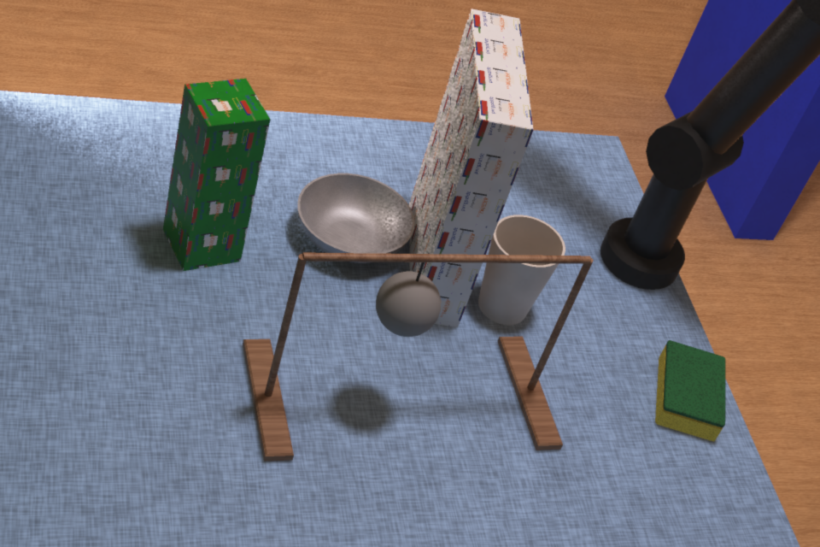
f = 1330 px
Input: How far is the sponge at pixel x=691, y=391 from me, looking through this camera? No need to be exact.
Output: 5 ft.
Input: What depth does the camera see pixel x=752, y=108 at? No need to be exact.
Output: 5 ft.
Input: Camera distance of pixel x=291, y=20? No need to be exact.
Output: 11 ft.
Input: Tell me which of the bowl at pixel x=354, y=215 and pixel x=53, y=48 sits nearer to the lens.
Output: The bowl at pixel x=354, y=215.
